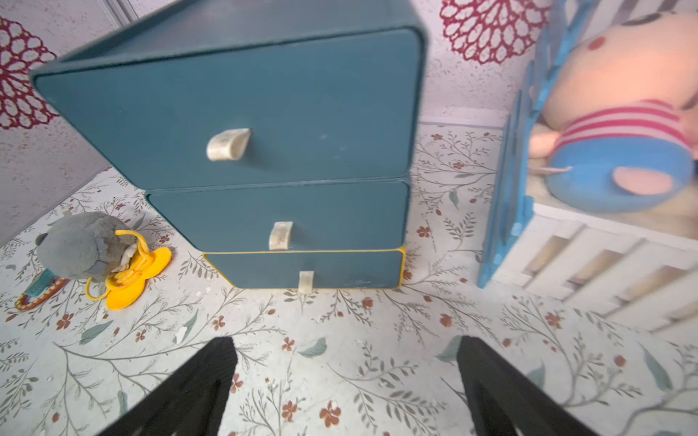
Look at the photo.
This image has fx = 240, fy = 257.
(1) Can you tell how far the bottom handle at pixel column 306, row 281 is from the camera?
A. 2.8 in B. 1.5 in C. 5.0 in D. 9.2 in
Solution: D.
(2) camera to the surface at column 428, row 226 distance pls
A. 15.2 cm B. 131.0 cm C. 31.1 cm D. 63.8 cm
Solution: C.
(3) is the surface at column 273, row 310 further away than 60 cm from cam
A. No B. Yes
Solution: A.
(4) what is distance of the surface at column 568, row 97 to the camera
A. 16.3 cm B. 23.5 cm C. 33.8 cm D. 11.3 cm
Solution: B.
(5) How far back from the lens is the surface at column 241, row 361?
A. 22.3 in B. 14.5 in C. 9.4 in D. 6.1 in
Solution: C.
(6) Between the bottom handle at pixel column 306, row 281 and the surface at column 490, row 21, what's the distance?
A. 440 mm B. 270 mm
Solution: A.
